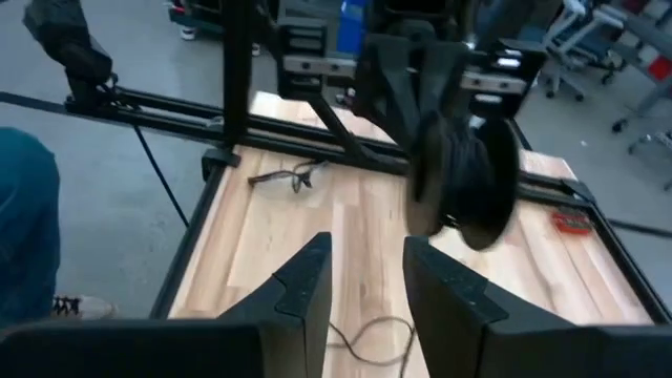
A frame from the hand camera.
The horizontal and vertical correction to target the black round spool at (427, 177) is 0.032 meters to the right and 0.005 meters up.
In the pointing direction, the distance still to close between the jaws and the black round spool at (427, 177) is 0.057 meters.
For the fingers to line up with the round disc at (481, 232), the hand should shift 0.055 meters to the right.
Along where the gripper points, the separation between its tips and the round disc at (481, 232) is 0.042 meters.
